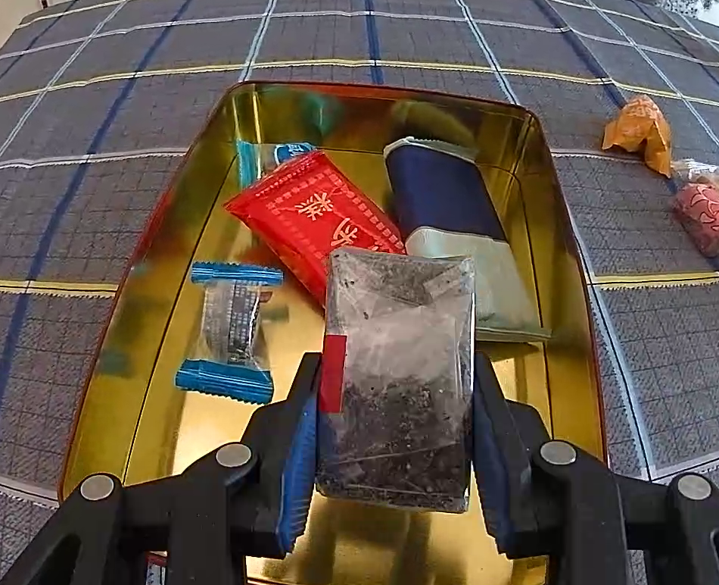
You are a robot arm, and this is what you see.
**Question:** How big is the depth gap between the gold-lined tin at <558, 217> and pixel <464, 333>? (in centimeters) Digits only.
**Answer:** 9.4

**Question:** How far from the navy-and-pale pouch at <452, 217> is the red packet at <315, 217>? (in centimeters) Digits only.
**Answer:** 6.5

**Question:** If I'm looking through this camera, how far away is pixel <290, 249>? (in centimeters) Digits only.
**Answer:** 20.9

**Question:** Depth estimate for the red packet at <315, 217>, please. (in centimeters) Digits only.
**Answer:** 21.9

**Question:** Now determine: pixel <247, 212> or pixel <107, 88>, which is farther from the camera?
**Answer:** pixel <107, 88>

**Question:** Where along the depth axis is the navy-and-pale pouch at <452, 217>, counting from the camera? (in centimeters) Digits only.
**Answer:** 21.9

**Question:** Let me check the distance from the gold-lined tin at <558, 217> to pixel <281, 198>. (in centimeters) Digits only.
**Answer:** 13.1

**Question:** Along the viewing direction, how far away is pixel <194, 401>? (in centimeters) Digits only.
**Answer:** 19.1

